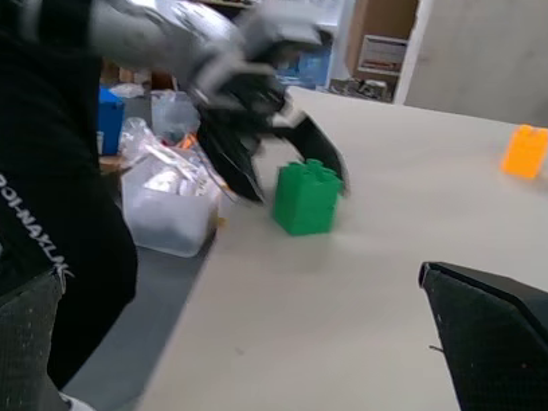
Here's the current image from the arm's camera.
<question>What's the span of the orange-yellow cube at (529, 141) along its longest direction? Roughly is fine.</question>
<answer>5 cm</answer>
